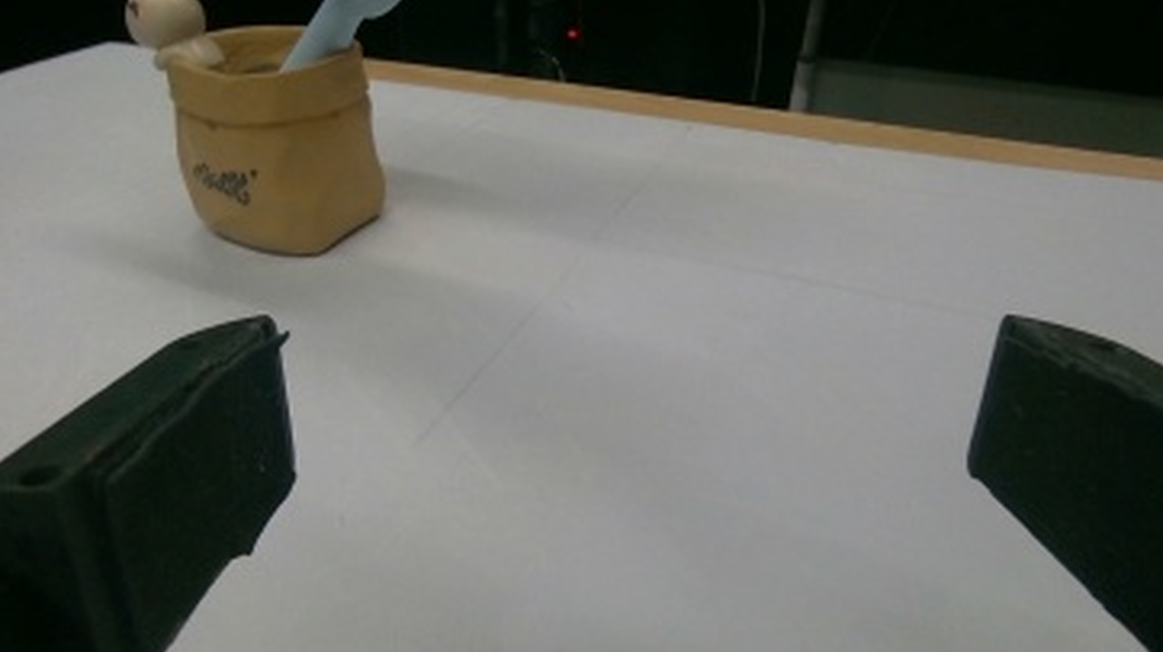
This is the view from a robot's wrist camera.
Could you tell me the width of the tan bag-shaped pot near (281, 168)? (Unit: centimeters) 7.9 cm
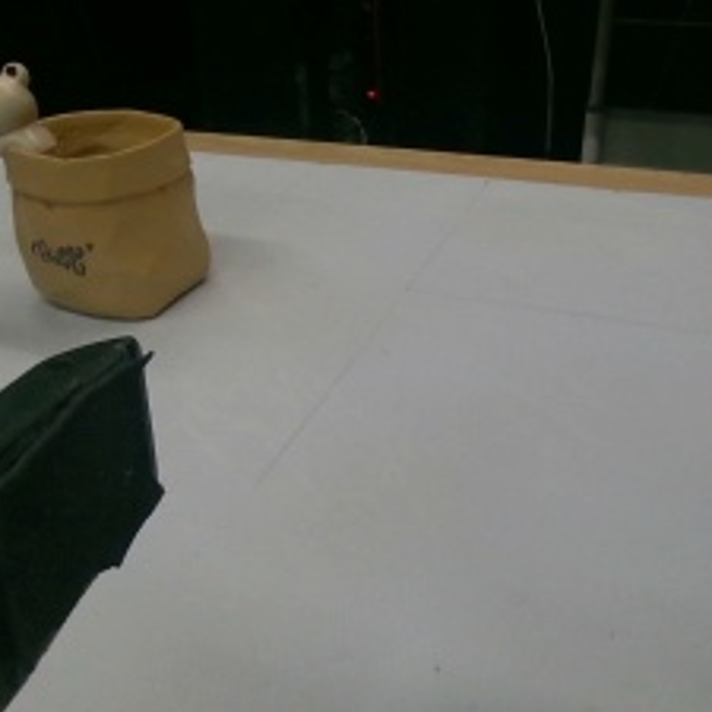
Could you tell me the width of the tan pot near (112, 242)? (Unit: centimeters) 7.6 cm
